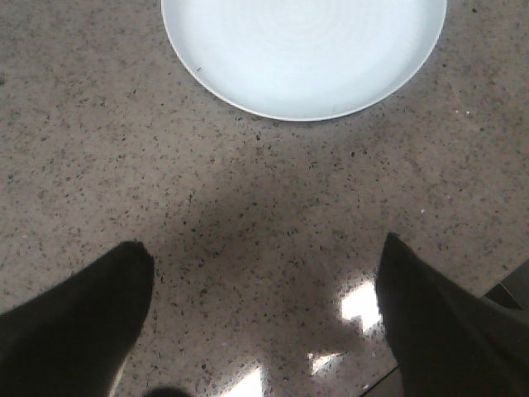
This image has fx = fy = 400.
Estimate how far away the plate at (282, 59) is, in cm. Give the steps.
Physical span ≈ 15.3 cm
Edge pixels: (180, 60), (426, 60)
Span in pixels = 426 − 180 = 246 px
Distance from the camera = focal length × physical span / span in pixels = 400 × 15.3 / 246 = 24.9 cm
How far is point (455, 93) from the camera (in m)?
0.266
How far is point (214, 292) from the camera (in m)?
0.242
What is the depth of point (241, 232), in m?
0.250
